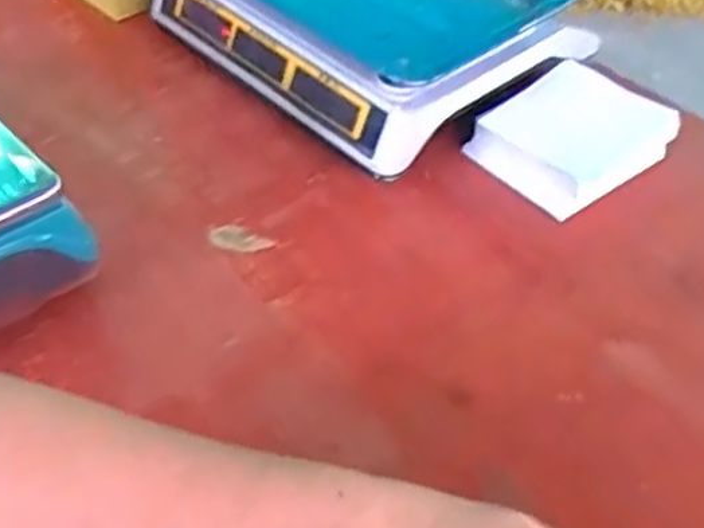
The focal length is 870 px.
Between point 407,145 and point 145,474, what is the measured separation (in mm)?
424

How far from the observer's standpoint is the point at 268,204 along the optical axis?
69.2 centimetres

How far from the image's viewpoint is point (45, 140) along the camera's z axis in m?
0.70

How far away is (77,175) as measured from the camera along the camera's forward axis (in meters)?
0.68

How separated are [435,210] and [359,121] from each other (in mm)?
99

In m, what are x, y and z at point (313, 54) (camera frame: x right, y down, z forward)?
(-0.032, -0.177, 0.723)

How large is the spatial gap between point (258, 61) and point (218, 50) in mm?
45

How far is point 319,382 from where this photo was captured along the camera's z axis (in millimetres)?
551

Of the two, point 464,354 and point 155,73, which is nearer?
point 464,354

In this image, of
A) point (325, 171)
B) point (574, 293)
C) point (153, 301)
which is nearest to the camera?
point (153, 301)

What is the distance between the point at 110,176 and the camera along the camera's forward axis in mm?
691

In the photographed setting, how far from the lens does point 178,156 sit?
2.343ft

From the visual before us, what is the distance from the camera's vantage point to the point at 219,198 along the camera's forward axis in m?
0.69

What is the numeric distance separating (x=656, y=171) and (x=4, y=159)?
0.53 m

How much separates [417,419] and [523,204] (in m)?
0.25

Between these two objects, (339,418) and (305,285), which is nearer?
(339,418)

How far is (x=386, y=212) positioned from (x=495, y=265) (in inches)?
3.93

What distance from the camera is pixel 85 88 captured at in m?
0.75

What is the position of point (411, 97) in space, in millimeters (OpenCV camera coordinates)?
(46, -129, 672)

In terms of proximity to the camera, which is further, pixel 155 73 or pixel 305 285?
pixel 155 73

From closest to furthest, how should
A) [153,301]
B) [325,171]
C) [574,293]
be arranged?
[153,301]
[574,293]
[325,171]

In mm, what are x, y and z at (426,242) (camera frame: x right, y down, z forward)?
(58, -17, 690)

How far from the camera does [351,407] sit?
54.3 centimetres
